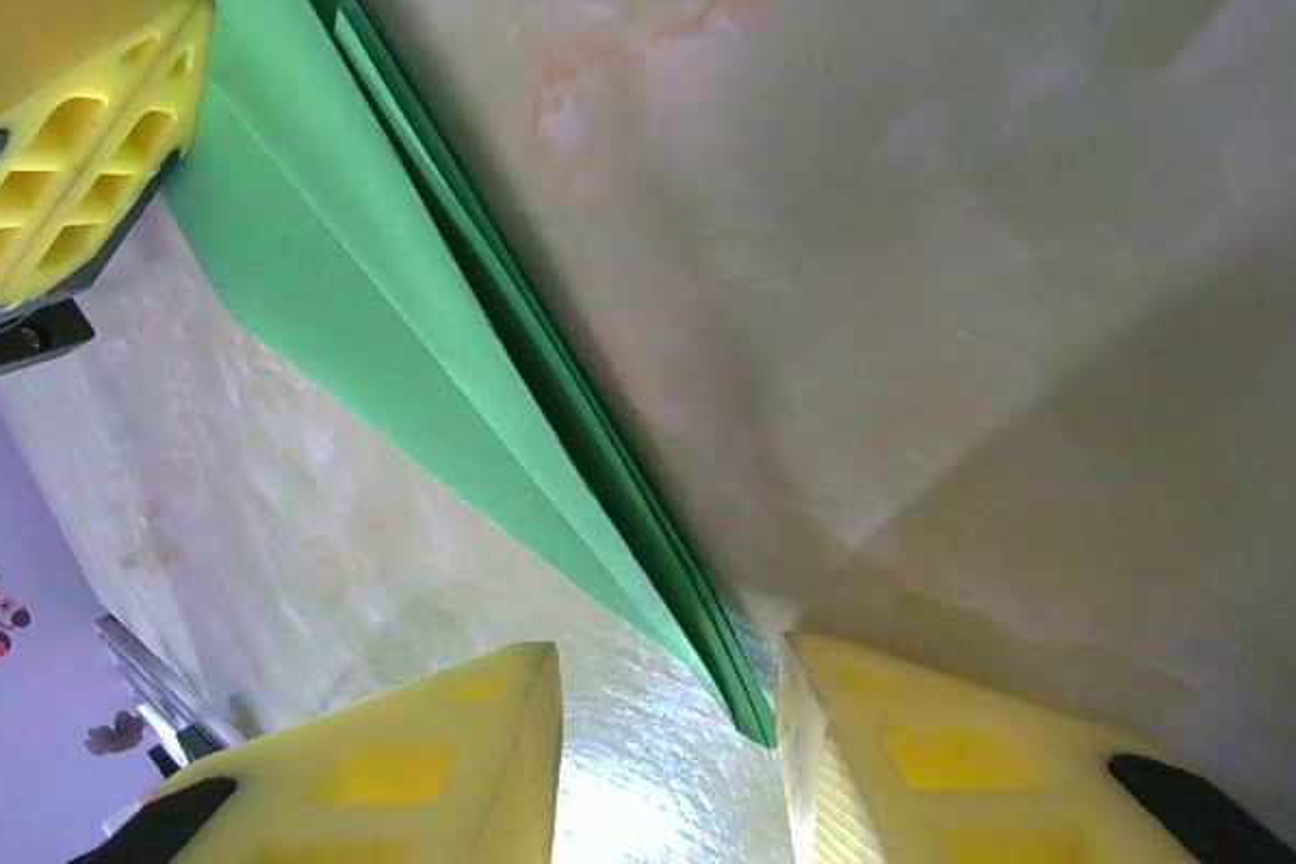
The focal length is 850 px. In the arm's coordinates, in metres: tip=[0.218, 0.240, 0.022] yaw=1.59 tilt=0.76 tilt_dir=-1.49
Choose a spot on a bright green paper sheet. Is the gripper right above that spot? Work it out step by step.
Bright green paper sheet: at (378, 280)
Going straight down, the gripper lands at: (722, 627)
Gap right in the image ~ -0.062 m
Gap up in the image ~ 0.028 m
Image right, in the arm's axes = (cos(yaw), sin(yaw)) = (cos(1.59), sin(1.59)) = (-0.019, 1.000)
Image up, in the arm's axes = (-sin(yaw), cos(yaw)) = (-1.000, -0.019)
Move = gap right * image right + gap up * image up = -0.062 * (-0.019, 1.000) + 0.028 * (-1.000, -0.019) = (-0.027, -0.063) m
New position = tip + move = (0.218, 0.240) + (-0.027, -0.063) = (0.191, 0.177) m
Length of the move = sqrt((-0.027)**2 + (-0.063)**2) = 0.069 m
Lined up (within 0.02 m)? 0.069 >= 0.02, so no
